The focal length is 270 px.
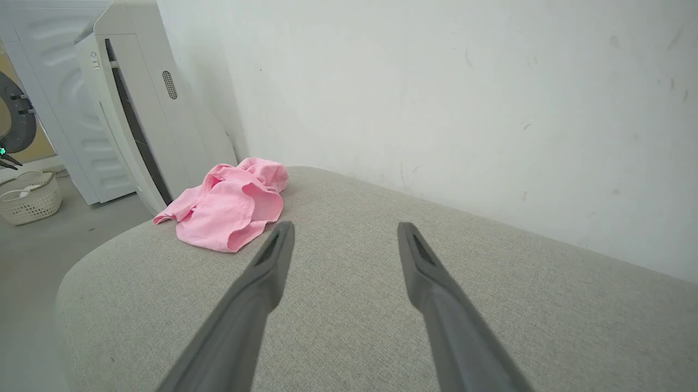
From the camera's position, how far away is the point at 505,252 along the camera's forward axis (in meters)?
0.333

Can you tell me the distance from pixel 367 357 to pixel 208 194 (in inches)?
13.34

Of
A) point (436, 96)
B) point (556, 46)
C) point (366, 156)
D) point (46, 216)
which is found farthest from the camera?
point (46, 216)

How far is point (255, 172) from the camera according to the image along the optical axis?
1.482 feet

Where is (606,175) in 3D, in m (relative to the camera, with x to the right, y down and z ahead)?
(0.405, -0.030, 0.402)

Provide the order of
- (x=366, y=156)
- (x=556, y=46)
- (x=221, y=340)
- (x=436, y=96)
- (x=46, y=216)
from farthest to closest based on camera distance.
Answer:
(x=46, y=216) → (x=366, y=156) → (x=436, y=96) → (x=556, y=46) → (x=221, y=340)

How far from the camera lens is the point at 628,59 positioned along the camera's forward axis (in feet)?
1.102

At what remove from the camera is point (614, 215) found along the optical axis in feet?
1.355

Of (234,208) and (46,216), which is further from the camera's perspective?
(46,216)

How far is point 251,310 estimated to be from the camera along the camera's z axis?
0.072m

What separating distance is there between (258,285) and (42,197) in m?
1.866

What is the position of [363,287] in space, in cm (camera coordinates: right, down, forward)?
(1.8, 9.8, 28.5)

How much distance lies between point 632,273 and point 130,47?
1.155m

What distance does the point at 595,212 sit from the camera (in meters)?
0.430

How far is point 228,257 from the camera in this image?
13.76 inches

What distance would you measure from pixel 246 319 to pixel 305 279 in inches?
9.50

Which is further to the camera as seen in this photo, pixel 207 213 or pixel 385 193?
pixel 385 193

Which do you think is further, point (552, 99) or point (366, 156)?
point (366, 156)

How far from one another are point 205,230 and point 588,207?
1.984ft

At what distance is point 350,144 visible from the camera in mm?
734

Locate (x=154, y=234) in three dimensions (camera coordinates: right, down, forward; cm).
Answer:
(-31.0, 6.5, 43.0)

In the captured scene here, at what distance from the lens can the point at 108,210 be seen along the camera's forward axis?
1.338m

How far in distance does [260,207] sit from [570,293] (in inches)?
15.54
